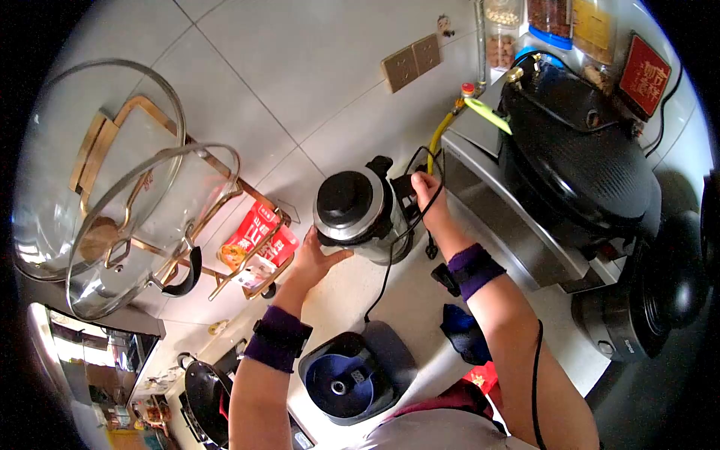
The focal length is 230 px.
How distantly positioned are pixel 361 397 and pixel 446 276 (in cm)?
27.3

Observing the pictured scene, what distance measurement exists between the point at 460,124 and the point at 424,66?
0.585ft

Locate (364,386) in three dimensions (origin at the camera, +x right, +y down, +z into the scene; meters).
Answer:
(-0.005, 0.271, 0.330)

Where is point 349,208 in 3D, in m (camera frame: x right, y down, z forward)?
(-0.026, -0.030, 0.351)

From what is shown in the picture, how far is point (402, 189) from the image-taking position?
1.399 ft

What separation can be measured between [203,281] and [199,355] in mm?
331

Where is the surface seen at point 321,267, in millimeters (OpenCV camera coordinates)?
(-81, 69, 402)

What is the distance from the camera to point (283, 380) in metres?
0.287

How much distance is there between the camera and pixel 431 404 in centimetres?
42.2

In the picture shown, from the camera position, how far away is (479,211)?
1.742ft

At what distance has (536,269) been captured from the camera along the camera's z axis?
434 mm

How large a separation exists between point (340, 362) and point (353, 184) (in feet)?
0.979

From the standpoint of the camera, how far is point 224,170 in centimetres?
31.4

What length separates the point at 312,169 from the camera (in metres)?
0.465

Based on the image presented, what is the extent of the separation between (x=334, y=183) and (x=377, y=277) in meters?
0.333

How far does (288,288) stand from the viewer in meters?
0.369

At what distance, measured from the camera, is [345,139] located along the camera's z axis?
497 mm

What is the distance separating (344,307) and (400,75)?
59.8cm
